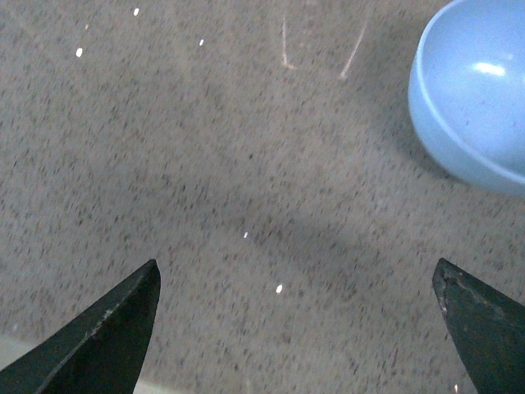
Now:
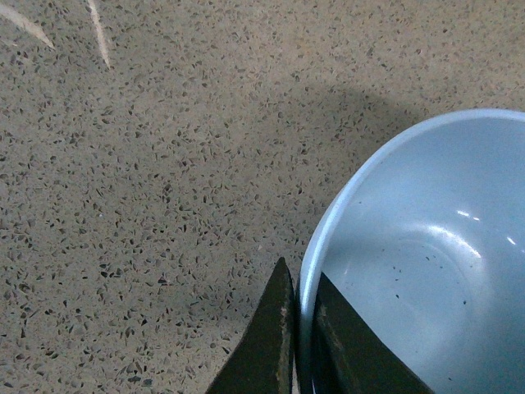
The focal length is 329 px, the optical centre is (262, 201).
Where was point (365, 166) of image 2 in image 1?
moved
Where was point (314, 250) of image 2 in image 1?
moved
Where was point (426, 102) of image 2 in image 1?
out of view
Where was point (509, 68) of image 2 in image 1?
out of view
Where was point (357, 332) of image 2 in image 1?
on the gripper
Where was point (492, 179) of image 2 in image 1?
out of view
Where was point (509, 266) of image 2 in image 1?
out of view
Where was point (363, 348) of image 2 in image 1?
on the gripper
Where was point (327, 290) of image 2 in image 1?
on the gripper
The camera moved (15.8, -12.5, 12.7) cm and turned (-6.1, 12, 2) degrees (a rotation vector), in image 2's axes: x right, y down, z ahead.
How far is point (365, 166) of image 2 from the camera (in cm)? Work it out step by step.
In image 1: it moved, so can't triangulate
Depth by eye ≈ 8.3 cm
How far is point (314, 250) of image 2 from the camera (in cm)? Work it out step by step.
In image 1: it moved, so can't triangulate
Depth by eye ≈ 8.1 cm
